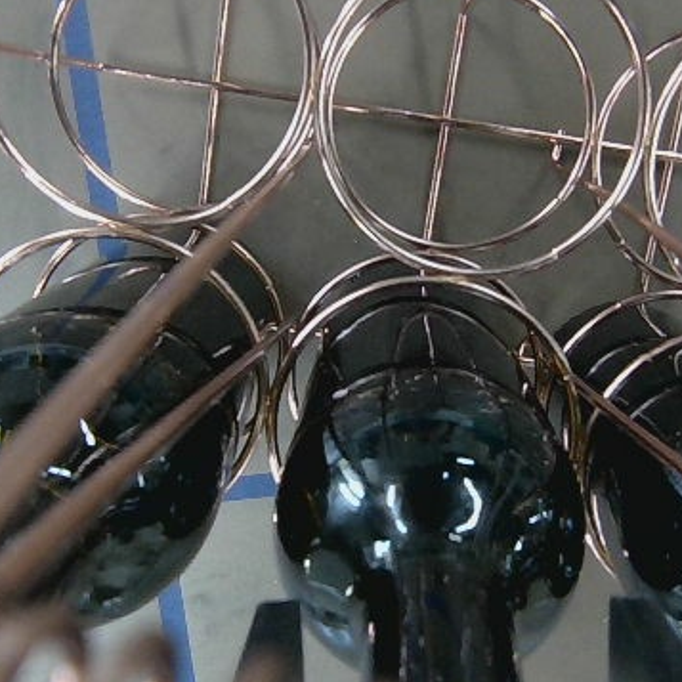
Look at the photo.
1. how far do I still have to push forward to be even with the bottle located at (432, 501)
Still 16 millimetres.
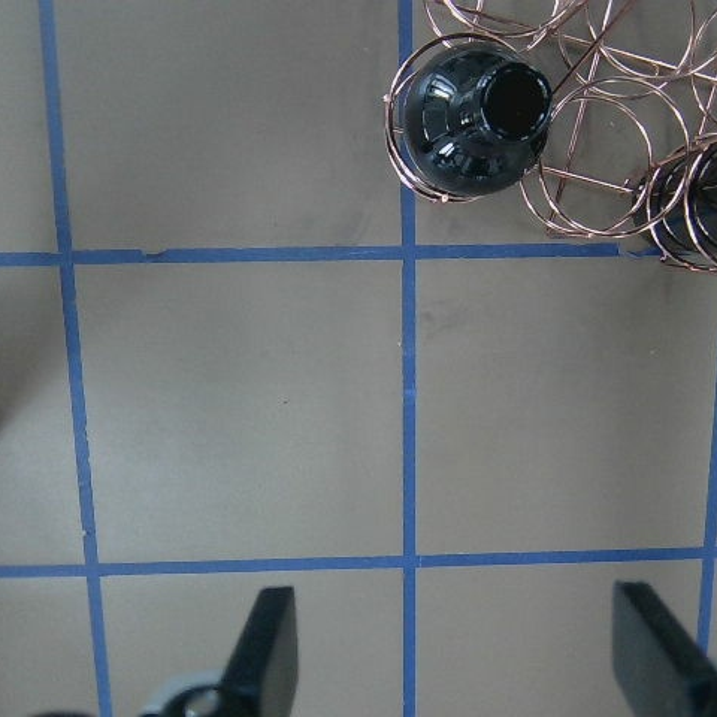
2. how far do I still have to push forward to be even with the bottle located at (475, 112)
Still 104 millimetres.
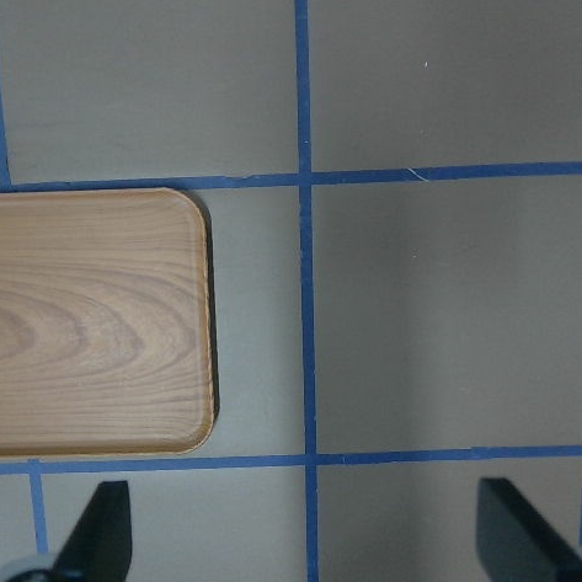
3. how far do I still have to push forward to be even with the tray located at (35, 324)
Still 320 millimetres.
